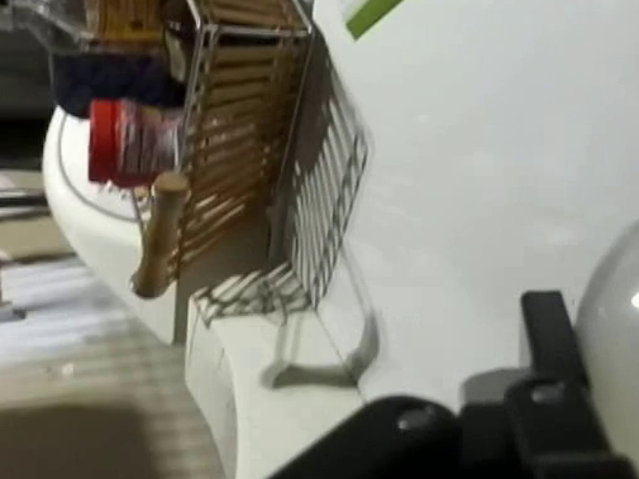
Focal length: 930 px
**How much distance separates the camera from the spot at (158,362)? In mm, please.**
It's about 1224mm away.

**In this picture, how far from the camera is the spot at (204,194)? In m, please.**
That's 0.70m.

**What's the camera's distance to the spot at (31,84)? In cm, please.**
The camera is 163cm from the spot at (31,84).

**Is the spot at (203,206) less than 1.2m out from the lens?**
Yes.

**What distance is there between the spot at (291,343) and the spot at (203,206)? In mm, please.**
The distance is about 123mm.

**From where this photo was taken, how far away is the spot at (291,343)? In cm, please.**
The spot at (291,343) sits about 72cm away.

